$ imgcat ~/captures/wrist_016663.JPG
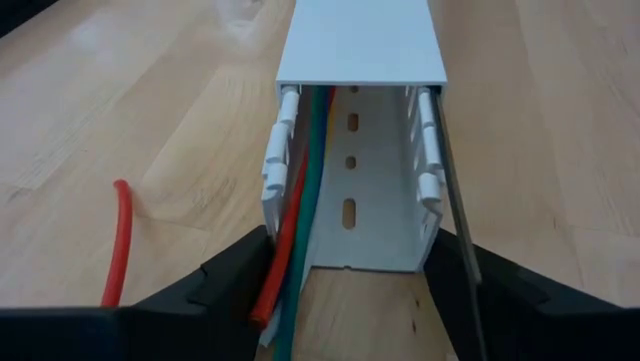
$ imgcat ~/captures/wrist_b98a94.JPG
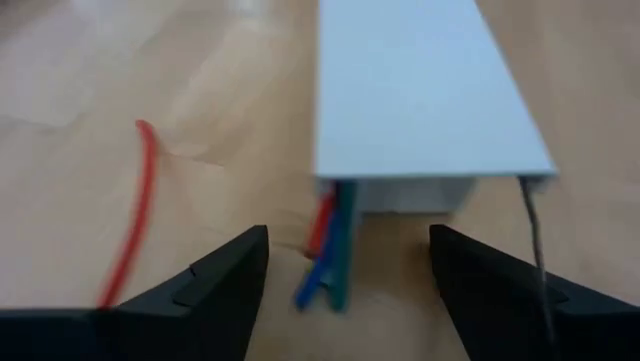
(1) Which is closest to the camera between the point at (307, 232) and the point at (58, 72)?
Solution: Comparing the point at (307, 232) and the point at (58, 72), the smaller distance from the camera belongs to the point at (307, 232).
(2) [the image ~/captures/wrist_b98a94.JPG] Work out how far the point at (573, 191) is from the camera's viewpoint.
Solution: From the look of it, the point at (573, 191) is 4.8 inches from the camera.
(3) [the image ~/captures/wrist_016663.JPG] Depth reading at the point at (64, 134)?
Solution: Measured from the camera, the point at (64, 134) is 6.4 inches away.
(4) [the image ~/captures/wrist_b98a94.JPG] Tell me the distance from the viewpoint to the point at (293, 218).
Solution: Relative to the camera, the point at (293, 218) sits at a depth of 4.7 inches.
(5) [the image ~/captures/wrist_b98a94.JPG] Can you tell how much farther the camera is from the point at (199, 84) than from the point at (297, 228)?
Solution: Behind the point at (297, 228), at a greater camera distance, sits the point at (199, 84), by 1.8 inches.
